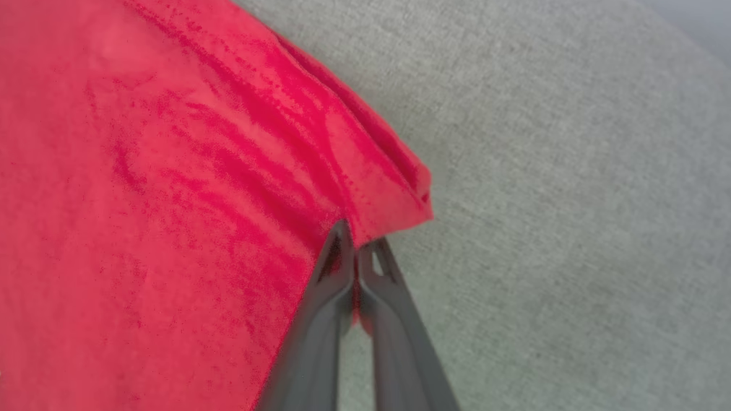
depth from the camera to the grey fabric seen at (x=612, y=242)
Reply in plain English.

The camera depth at the grey fabric seen at (x=612, y=242) is 15.4 centimetres.

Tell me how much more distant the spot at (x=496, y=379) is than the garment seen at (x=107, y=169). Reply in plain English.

Compared with the garment seen at (x=107, y=169), the spot at (x=496, y=379) is farther from the lens by 2.1 centimetres.

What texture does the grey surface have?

The grey surface has a fine, speckled texture.

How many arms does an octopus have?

An octopus has eight arms.

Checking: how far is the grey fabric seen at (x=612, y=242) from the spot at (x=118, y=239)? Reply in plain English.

In the real scene, the grey fabric seen at (x=612, y=242) and the spot at (x=118, y=239) are separated by 20.0 centimetres, point to point.

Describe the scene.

A gripper with two grey jaws is at the edge of a piece of red cloth, which is folded into a pointed corner there. The cloth covers the left side of the view and lies on a grey, fabric-like surface.

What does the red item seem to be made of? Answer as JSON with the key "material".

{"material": "fabric"}

